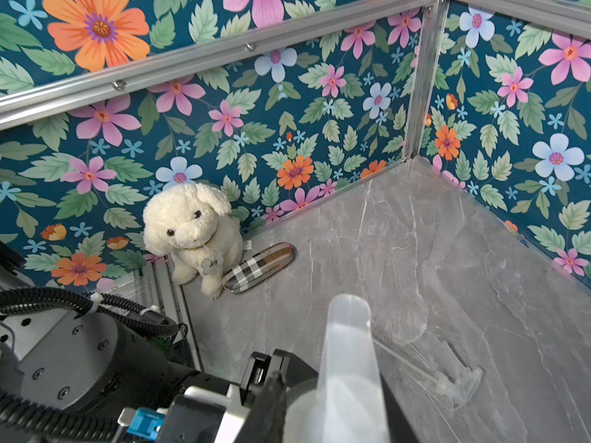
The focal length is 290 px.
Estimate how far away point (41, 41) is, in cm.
38.1
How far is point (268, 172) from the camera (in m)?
0.699
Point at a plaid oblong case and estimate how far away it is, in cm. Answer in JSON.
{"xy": [273, 259], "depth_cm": 64.3}
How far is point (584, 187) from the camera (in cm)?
52.7
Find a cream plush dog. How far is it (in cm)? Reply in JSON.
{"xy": [192, 230], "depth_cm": 52.1}
